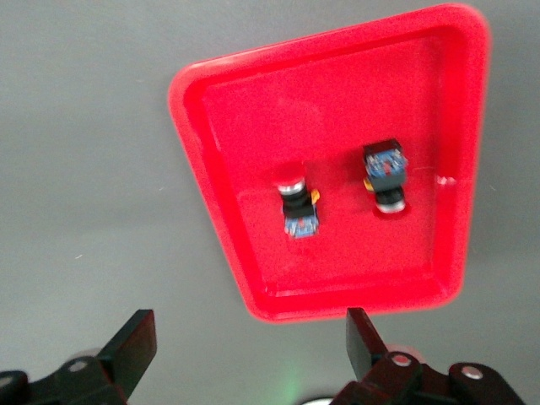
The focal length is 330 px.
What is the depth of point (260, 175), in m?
0.355
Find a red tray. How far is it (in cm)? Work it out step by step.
Location: (306, 100)
Edge pixels: (208, 209), (478, 146)
Size in pixels = sqrt((478 - 208)**2 + (209 - 146)**2) = 277 px
Physical size ~ 26.7 cm
Distance = focal length * physical size / size in pixels = 330 * 26.7 / 277 = 31.8 cm
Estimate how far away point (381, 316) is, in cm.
46.8
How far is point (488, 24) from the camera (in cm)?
26.9
